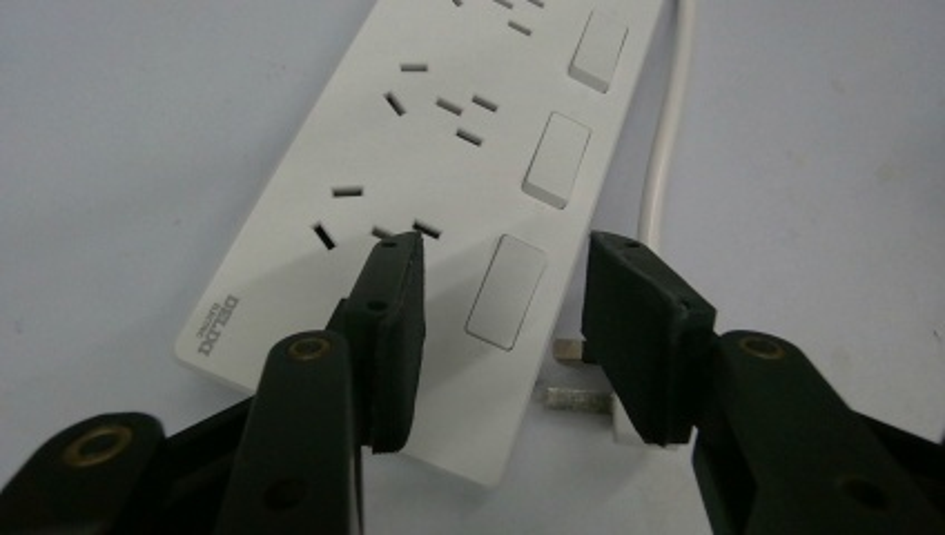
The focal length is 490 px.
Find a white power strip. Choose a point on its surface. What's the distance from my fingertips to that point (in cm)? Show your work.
Where the fingertips would meet: pixel (513, 299), depth ≈ 11.4 cm
White power strip: pixel (453, 143), depth ≈ 13.7 cm
Forward = object depth - fingertip depth = 13.7 - 11.4 = 2.3 cm
Right of the fingertips ≈ -1.5 cm
Down from the fingertips ≈ -4.3 cm
Distance = sqrt(forward^2 + right^2 + down^2) = sqrt(2.3^2 + (-1.5)^2 + (-4.3)^2) = 5.1 cm
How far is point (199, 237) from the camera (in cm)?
14.3
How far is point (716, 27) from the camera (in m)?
0.20
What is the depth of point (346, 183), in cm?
12.9
